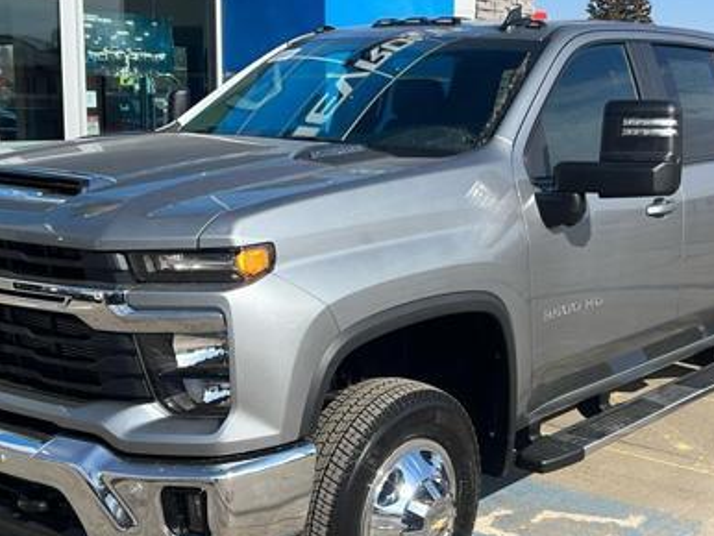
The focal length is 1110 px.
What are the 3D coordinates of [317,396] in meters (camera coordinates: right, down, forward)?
(-0.11, 0.36, 3.12)

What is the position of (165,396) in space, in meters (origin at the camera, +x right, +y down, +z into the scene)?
(-0.52, 0.35, 3.02)

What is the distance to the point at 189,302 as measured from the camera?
9.65 ft

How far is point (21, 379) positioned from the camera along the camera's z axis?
3293mm

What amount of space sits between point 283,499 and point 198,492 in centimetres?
24

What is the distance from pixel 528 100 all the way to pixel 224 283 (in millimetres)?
1594

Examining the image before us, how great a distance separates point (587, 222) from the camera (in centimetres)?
413

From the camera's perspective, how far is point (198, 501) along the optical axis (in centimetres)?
295

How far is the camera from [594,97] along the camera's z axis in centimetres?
444

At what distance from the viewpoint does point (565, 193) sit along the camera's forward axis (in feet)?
12.9

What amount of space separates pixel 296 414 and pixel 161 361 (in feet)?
1.30

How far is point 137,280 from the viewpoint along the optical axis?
299cm

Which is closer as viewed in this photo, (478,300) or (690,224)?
(478,300)

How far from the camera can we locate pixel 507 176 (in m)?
3.83

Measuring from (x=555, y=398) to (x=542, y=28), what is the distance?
58.9 inches

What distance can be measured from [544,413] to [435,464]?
2.53ft

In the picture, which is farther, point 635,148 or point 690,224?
point 690,224

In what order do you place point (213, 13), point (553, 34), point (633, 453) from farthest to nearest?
1. point (213, 13)
2. point (633, 453)
3. point (553, 34)

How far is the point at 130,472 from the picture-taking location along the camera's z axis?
2948mm

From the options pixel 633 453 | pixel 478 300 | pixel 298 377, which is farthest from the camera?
pixel 633 453

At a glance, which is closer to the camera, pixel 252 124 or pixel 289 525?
pixel 289 525

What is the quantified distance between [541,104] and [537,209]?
0.43m

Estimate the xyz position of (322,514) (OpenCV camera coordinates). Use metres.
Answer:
(-0.10, 0.71, 3.19)
